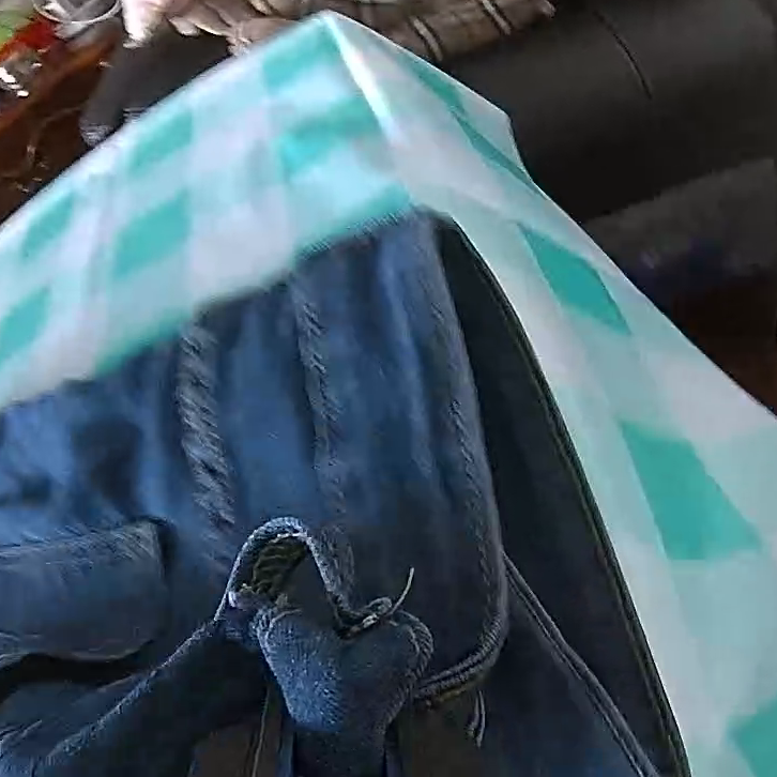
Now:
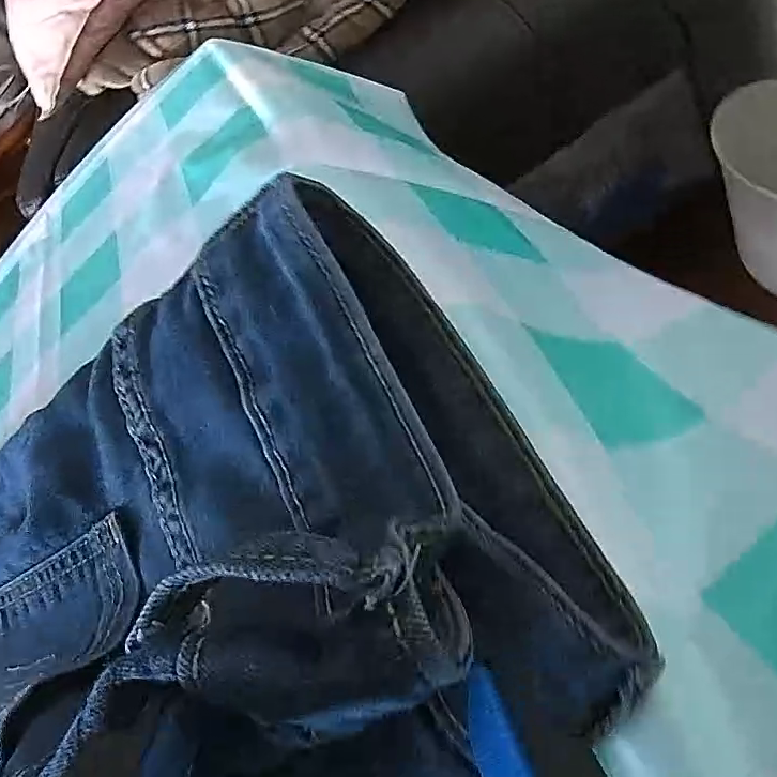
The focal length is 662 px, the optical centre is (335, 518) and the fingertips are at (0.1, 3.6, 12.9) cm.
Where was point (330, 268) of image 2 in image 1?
[452, 340]
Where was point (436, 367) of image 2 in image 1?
[537, 461]
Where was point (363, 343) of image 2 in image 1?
[464, 433]
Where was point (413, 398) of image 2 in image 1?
[503, 503]
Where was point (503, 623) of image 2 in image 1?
[562, 741]
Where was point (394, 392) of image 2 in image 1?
[484, 497]
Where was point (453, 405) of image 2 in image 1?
[549, 502]
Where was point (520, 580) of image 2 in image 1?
[581, 700]
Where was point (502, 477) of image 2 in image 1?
[584, 590]
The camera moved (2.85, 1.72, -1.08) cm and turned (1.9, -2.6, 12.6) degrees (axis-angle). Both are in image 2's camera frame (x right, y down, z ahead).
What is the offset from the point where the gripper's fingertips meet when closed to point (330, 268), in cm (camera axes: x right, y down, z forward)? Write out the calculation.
Match in image 1: (452, 340)
Lens distortion: small
Without the rotation = (452, 340) rotated by (-1.9, 2.6, -12.6) degrees = (442, 337)
Disparity in x = 442 - 330 = 112 px
Pixels from centre = 442 - 335 = 107 px
Depth = (focal length × move right - pixels from centre × move ahead) / disparity = (662 × 2.85 - 107 × (-1.08)) / 112 = (1886.7 - (-115.56)) / 112 = 2002.26 / 112 = 17.9 cm
Right of the camera ≈ -0.1 cm
Down from the camera ≈ -7.1 cm
From the fingertips = (right, down, depth) - fingertips = (-0.1, -7.1, 17.9) - (0.1, 3.6, 12.9) = (-0.2, -10.7, 5.0) cm
Between the fingers? no
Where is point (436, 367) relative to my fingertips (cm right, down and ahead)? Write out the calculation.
Match in image 1: (537, 461)
Lens distortion: small
Without the rotation = (537, 461) rotated by (-1.9, 2.6, -12.6) degrees = (554, 436)
Disparity in x = 554 - 436 = 118 px
Pixels from centre = 554 - 335 = 219 px
Depth = (focal length × move right - pixels from centre × move ahead) / disparity = (662 × 2.85 - 219 × (-1.08)) / 118 = (1886.7 - (-236.52)) / 118 = 2123.22 / 118 = 18.0 cm
Right of the camera = (x - centre x) × depth / focal length = (436 - 335) × 18.0 / 662 = 2.7 cm
Down from the camera = (y - centre y) × depth / focal length = (367 - 518) × 18.0 / 662 = -4.1 cm
From the fingertips = (right, down, depth) - fingertips = (2.7, -4.1, 18.0) - (0.1, 3.6, 12.9) = (2.6, -7.7, 5.1) cm
Between the fingers? no
